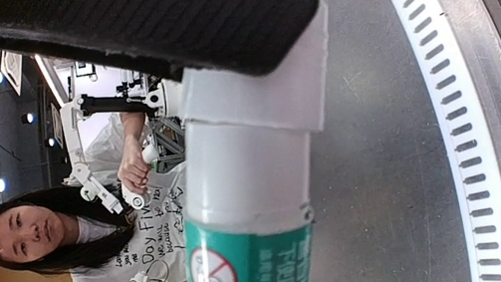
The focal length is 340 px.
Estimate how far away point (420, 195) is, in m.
0.23
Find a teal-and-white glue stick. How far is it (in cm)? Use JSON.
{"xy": [251, 126], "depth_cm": 4.7}
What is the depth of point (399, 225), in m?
0.26
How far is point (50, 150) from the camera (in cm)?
501.7
